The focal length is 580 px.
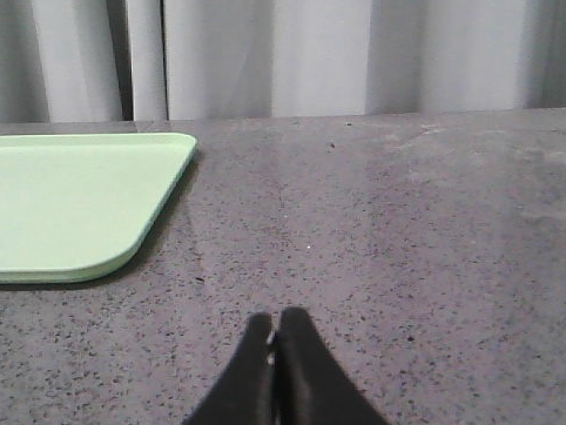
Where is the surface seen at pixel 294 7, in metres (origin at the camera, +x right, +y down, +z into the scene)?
(0.012, -0.222, 0.623)

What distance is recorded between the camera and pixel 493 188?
1.438ft

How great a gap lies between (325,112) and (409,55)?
0.111m

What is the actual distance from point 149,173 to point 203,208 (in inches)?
3.55

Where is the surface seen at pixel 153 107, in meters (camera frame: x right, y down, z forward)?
(-0.152, -0.123, 0.671)

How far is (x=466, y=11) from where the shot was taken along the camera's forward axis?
2.015 ft

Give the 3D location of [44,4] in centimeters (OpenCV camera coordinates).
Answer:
(-26.2, -22.8, 62.8)

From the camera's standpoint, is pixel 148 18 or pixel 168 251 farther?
pixel 148 18

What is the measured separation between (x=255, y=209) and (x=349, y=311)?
144 millimetres

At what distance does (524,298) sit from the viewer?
11.90 inches

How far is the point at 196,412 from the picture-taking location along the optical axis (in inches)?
3.10

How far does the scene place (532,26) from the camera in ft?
2.011

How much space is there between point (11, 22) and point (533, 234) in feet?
1.968

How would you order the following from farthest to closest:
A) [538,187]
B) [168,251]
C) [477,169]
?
[477,169]
[538,187]
[168,251]

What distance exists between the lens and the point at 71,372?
26.3 cm

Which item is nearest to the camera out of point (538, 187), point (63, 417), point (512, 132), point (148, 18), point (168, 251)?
point (63, 417)

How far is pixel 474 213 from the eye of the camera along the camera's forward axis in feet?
1.307

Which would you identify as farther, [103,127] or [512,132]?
[103,127]

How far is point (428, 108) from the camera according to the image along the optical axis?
667 mm

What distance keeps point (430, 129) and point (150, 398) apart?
42.6 cm

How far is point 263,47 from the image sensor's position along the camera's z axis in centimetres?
64.9

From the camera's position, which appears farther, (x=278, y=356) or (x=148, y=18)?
(x=148, y=18)

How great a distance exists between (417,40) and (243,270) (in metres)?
0.411
